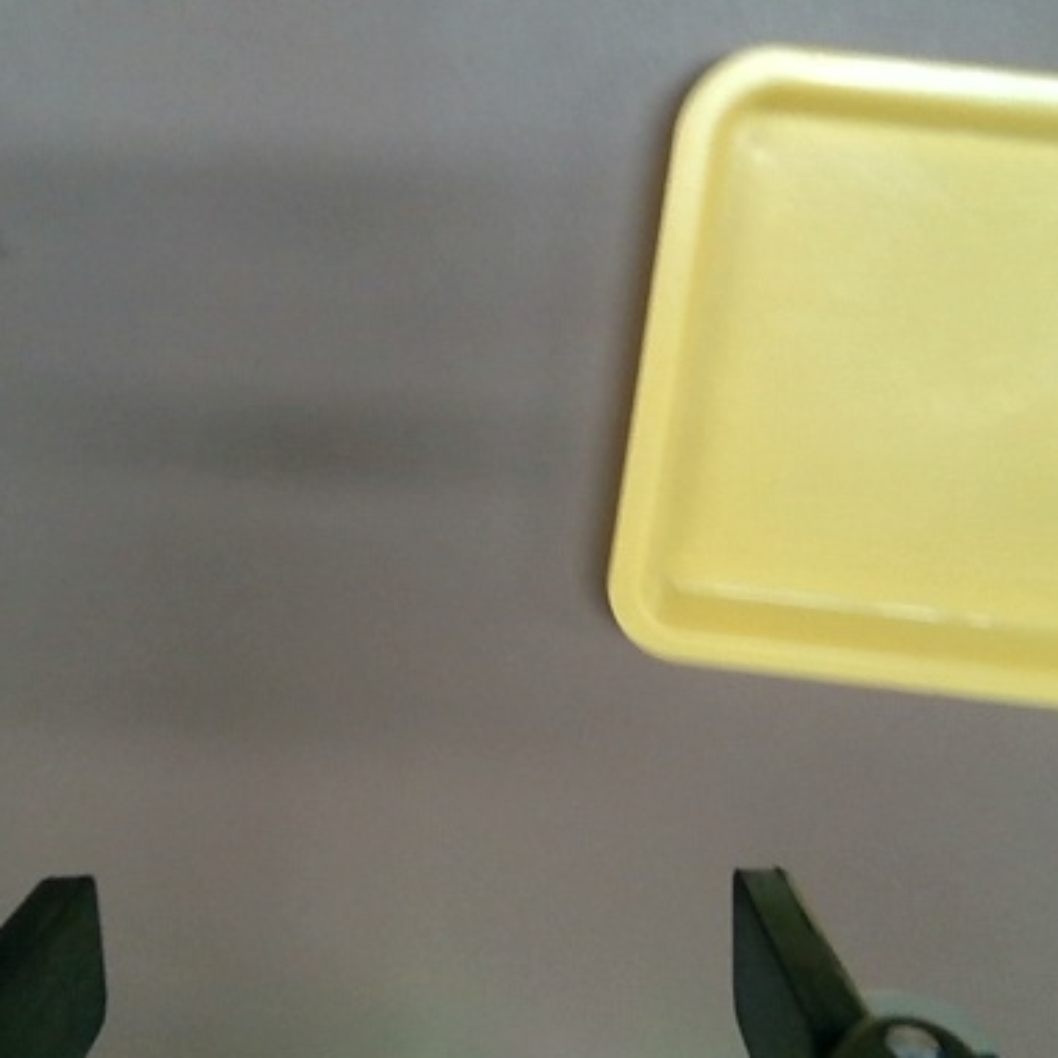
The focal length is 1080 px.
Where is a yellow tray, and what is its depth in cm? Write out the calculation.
Pixel: (998, 384)
Edges: (979, 699), (1040, 77)
Size in the image = sqrt((1040 - 979)**2 + (699 - 77)**2) = 625 px
Actual size ~ 26.6 cm
Depth = focal length * actual size / size in the image = 1080 * 26.6 / 625 = 46.0 cm
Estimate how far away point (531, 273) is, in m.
0.46
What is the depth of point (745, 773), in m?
0.54
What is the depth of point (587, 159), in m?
0.44
